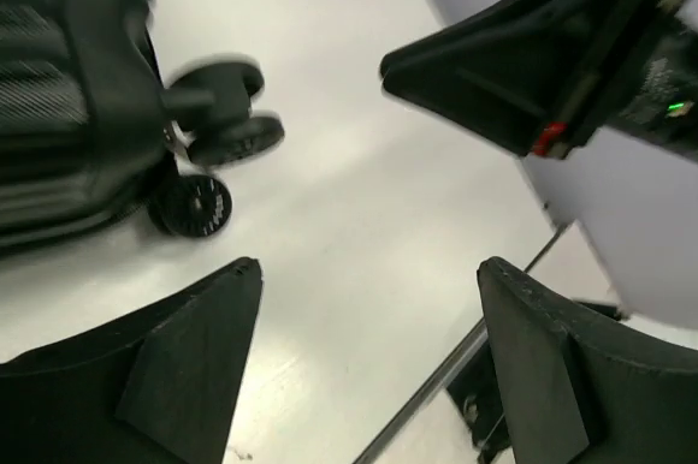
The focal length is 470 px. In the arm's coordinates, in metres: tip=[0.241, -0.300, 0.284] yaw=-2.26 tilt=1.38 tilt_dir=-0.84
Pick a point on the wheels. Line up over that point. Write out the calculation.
Wheels: at (223, 136)
Going straight down, the gripper lands at: (167, 361)
Offset right in the image: about -0.030 m (measured in the arm's xy plane; from this camera angle, the point appears right of the landing spot)
Offset up in the image: about 0.091 m
Image right, in the arm's axes = (cos(yaw), sin(yaw)) = (cos(-2.26), sin(-2.26)) = (-0.636, -0.772)
Image up, in the arm's axes = (-sin(yaw), cos(yaw)) = (0.772, -0.636)
Move = offset right * image right + offset up * image up = -0.030 * (-0.636, -0.772) + 0.091 * (0.772, -0.636) = (0.089, -0.035) m
New position = tip + move = (0.241, -0.300) + (0.089, -0.035) = (0.330, -0.335) m
Length of the move = sqrt(0.089^2 + (-0.035)^2) = 0.096 m
Lined up to begin with (within 0.02 m)? 0.096 >= 0.02, so no
